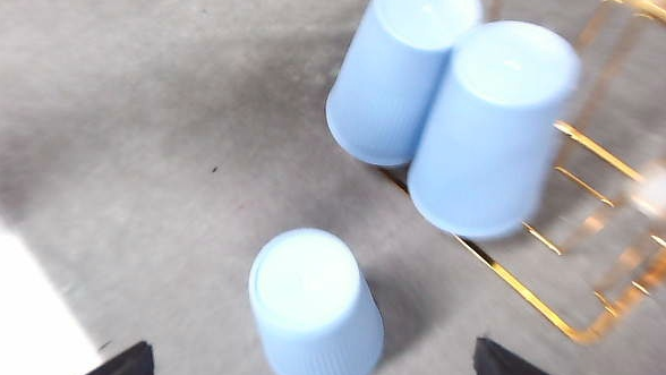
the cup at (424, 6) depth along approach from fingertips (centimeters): 18.9
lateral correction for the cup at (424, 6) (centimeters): right: 5.7
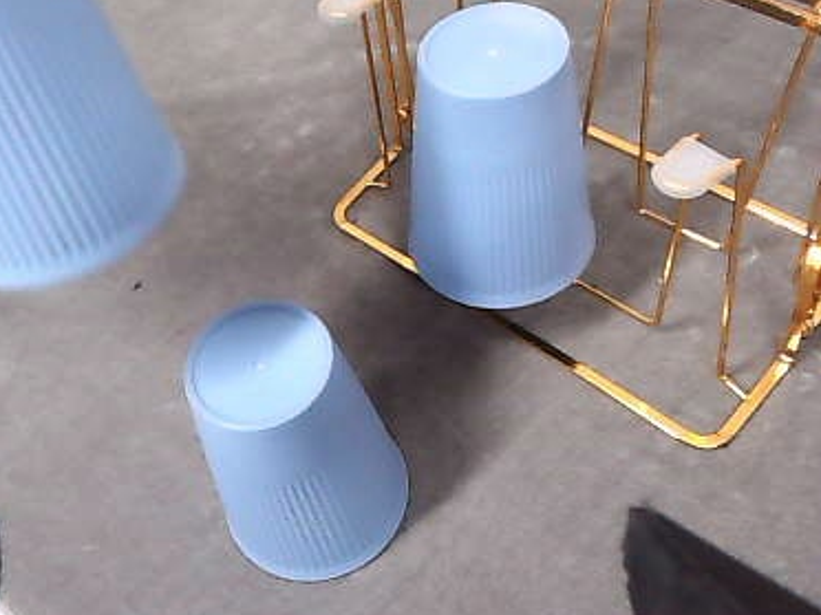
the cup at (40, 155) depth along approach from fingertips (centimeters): 12.2
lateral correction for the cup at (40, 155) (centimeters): left: 6.3
